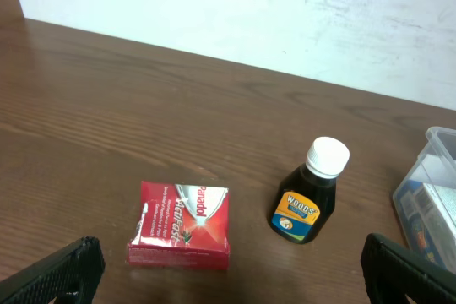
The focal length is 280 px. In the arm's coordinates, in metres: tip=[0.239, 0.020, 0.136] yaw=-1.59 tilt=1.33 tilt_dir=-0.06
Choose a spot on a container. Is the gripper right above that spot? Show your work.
Container: at (442, 194)
Going straight down, the gripper lands: below the image
Offset right in the image ~ 0.235 m
Offset up in the image ~ 0.134 m
Image right, in the arm's axes = (cos(yaw), sin(yaw)) = (cos(-1.59), sin(-1.59)) = (-0.019, -1.000)
Image up, in the arm's axes = (-sin(yaw), cos(yaw)) = (1.000, -0.019)
Move = offset right * image right + offset up * image up = 0.235 * (-0.019, -1.000) + 0.134 * (1.000, -0.019) = (0.130, -0.238) m
Target = tip + move = (0.239, 0.020) + (0.130, -0.238) = (0.369, -0.218) m
Distance to move = sqrt(0.130**2 + (-0.238)**2) = 0.271 m
Lined up (within 0.02 m)? 0.271 >= 0.02, so no
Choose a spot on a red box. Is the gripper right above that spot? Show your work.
Red box: at (181, 231)
Going straight down, the gripper lands: below the image
Offset right in the image ~ -0.018 m
Offset up in the image ~ 0.084 m
Image right, in the arm's axes = (cos(yaw), sin(yaw)) = (cos(-1.59), sin(-1.59)) = (-0.019, -1.000)
Image up, in the arm's axes = (-sin(yaw), cos(yaw)) = (1.000, -0.019)
Move = offset right * image right + offset up * image up = -0.018 * (-0.019, -1.000) + 0.084 * (1.000, -0.019) = (0.084, 0.016) m
Target = tip + move = (0.239, 0.020) + (0.084, 0.016) = (0.323, 0.036) m
Distance to move = sqrt(0.084**2 + 0.016**2) = 0.086 m
Lined up (within 0.02 m)? 0.086 >= 0.02, so no
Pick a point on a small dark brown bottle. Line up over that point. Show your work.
Small dark brown bottle: at (301, 211)
Going straight down, the gripper lands: below the image
Offset right in the image ~ 0.087 m
Offset up in the image ~ 0.105 m
Image right, in the arm's axes = (cos(yaw), sin(yaw)) = (cos(-1.59), sin(-1.59)) = (-0.019, -1.000)
Image up, in the arm's axes = (-sin(yaw), cos(yaw)) = (1.000, -0.019)
Move = offset right * image right + offset up * image up = 0.087 * (-0.019, -1.000) + 0.105 * (1.000, -0.019) = (0.103, -0.089) m
Target = tip + move = (0.239, 0.020) + (0.103, -0.089) = (0.342, -0.069) m
Distance to move = sqrt(0.103**2 + (-0.089)**2) = 0.136 m
Already lined up (within 0.02 m)? 0.136 >= 0.02, so no
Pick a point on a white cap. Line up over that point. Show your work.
White cap: at (328, 156)
Going straight down, the gripper lands: below the image
Offset right in the image ~ 0.088 m
Offset up in the image ~ 0.112 m
Image right, in the arm's axes = (cos(yaw), sin(yaw)) = (cos(-1.59), sin(-1.59)) = (-0.019, -1.000)
Image up, in the arm's axes = (-sin(yaw), cos(yaw)) = (1.000, -0.019)
Move = offset right * image right + offset up * image up = 0.088 * (-0.019, -1.000) + 0.112 * (1.000, -0.019) = (0.110, -0.090) m
Target = tip + move = (0.239, 0.020) + (0.110, -0.090) = (0.349, -0.070) m
Distance to move = sqrt(0.110**2 + (-0.090)**2) = 0.142 m
Already lined up (within 0.02 m)? 0.142 >= 0.02, so no
